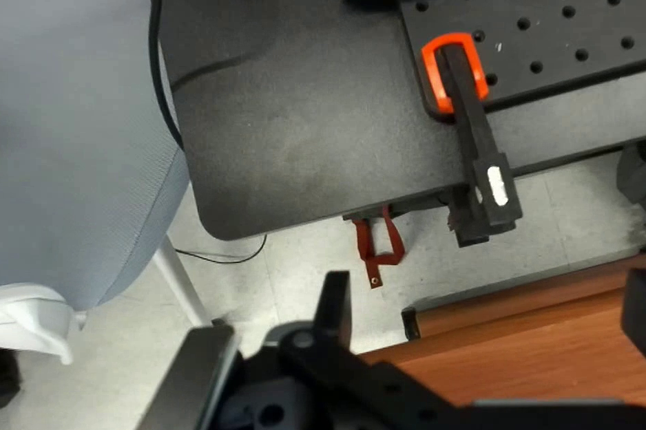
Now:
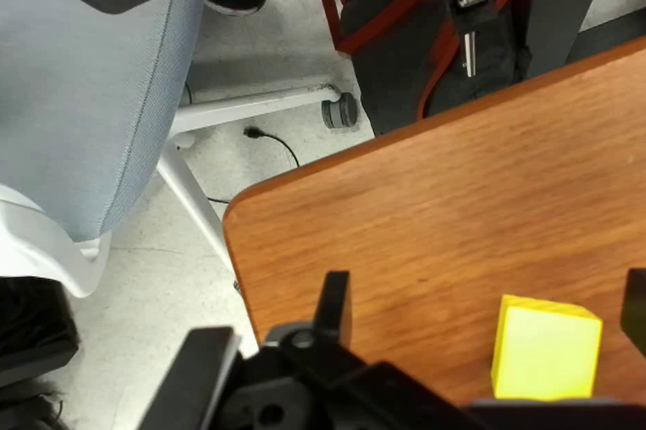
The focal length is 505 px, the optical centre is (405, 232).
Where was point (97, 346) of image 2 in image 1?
[40, 387]
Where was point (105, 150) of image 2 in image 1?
[114, 236]
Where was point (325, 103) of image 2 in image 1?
hidden
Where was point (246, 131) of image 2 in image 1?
hidden
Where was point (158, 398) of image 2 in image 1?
on the gripper
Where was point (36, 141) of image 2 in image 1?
[44, 220]
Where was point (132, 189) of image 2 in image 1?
[134, 271]
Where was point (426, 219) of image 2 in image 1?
hidden
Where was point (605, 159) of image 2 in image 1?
[563, 379]
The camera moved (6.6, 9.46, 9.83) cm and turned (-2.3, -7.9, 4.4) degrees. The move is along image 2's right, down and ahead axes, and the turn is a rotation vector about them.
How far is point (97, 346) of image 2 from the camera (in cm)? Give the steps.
Same point in image 1: (40, 387)
Lens distortion: small
With the camera's turn undone = (40, 387) rotated by (2.3, 7.9, -4.4) degrees = (151, 376)
Shift in x = 151 - 97 = 54 px
Pixels from centre = 151 - 405 = -254 px
Depth = (focal length · move right - pixels from centre · move ahead) / shift = (505 · 6.6 - (-254) · 9.83) / 54 = (3333 - (-2496.82)) / 54 = 5829.82 / 54 = 108.0 cm
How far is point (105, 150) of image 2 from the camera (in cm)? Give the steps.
Same point in image 1: (114, 236)
Lens distortion: small
With the camera's turn undone = (114, 236) rotated by (2.3, 7.9, -4.4) degrees = (201, 234)
Shift in x = 201 - 105 = 96 px
Pixels from centre = 201 - 405 = -204 px
Depth = (focal length · move right - pixels from centre · move ahead) / shift = (505 · 6.6 - (-204) · 9.83) / 96 = (3333 - (-2005.32)) / 96 = 5338.32 / 96 = 55.6 cm
